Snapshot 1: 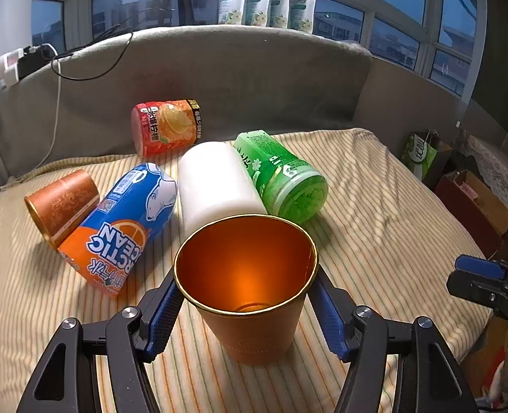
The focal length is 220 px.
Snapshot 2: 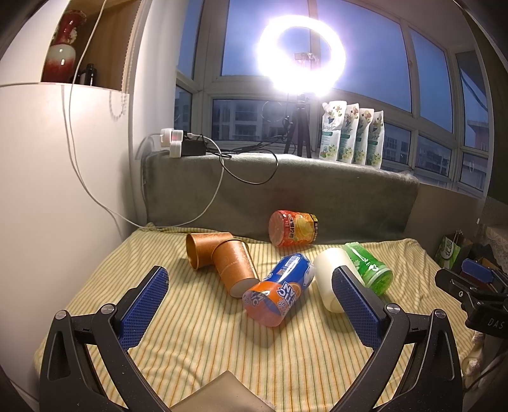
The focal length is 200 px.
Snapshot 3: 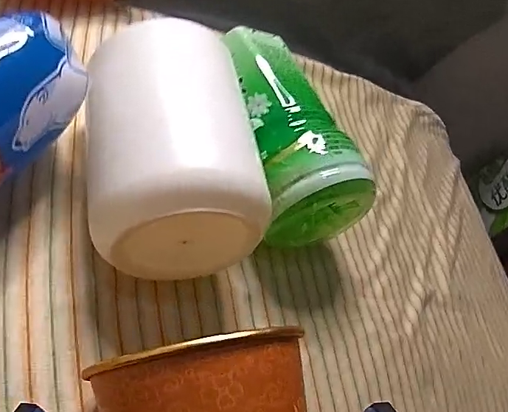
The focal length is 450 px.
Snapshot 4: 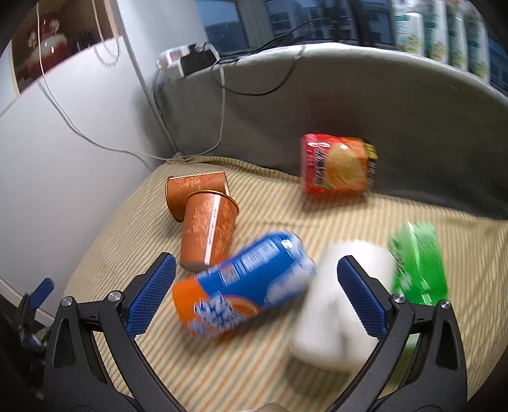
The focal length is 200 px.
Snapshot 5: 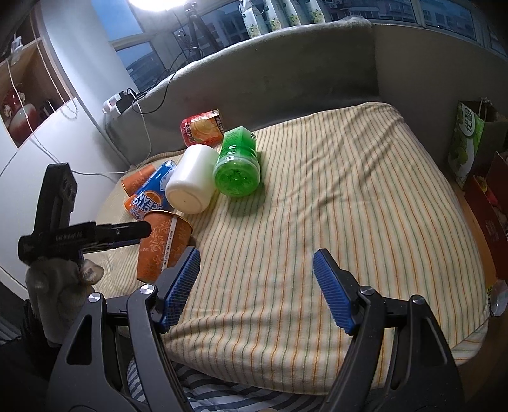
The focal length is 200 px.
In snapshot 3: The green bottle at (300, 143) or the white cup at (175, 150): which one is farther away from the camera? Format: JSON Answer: {"answer": "green bottle"}
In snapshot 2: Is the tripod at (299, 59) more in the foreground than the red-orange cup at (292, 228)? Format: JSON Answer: {"answer": false}
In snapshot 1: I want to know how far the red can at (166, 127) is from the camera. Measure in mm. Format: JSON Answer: {"answer_mm": 278}
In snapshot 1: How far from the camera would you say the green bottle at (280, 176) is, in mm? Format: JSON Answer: {"answer_mm": 204}
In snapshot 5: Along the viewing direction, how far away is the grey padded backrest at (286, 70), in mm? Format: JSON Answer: {"answer_mm": 344}
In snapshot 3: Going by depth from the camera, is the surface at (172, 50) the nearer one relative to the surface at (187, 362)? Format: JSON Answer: {"answer": false}
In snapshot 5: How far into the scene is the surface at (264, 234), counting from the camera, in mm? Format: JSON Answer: {"answer_mm": 222}
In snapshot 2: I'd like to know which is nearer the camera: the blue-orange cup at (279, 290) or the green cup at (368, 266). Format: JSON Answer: {"answer": "blue-orange cup"}
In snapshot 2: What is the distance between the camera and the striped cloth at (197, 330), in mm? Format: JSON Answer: {"answer_mm": 224}
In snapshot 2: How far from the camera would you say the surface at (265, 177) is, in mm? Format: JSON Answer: {"answer_mm": 462}
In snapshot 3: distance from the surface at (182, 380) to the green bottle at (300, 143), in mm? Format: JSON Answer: {"answer_mm": 131}
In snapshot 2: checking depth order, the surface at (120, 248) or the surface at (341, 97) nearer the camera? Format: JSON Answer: {"answer": "surface at (120, 248)"}
